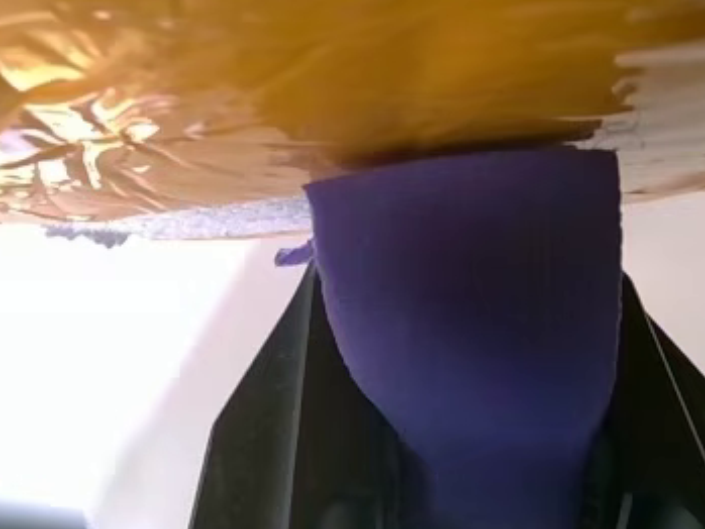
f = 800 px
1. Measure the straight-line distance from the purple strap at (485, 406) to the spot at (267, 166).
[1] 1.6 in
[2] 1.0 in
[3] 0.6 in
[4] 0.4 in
2
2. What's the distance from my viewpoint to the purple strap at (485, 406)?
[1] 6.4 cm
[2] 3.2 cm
1
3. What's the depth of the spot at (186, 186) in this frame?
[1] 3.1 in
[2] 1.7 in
1
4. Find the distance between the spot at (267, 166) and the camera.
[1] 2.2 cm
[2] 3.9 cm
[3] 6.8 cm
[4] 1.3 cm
3
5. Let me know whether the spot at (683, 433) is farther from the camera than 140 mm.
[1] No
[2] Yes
1
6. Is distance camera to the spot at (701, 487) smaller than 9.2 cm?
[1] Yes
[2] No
1
